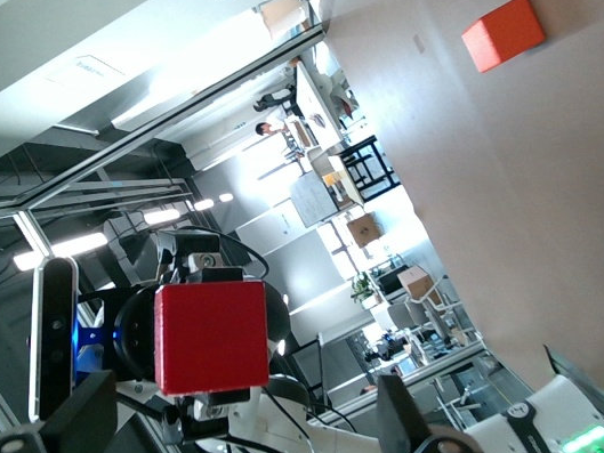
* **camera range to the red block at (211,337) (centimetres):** 19
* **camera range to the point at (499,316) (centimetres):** 115
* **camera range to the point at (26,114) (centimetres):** 318
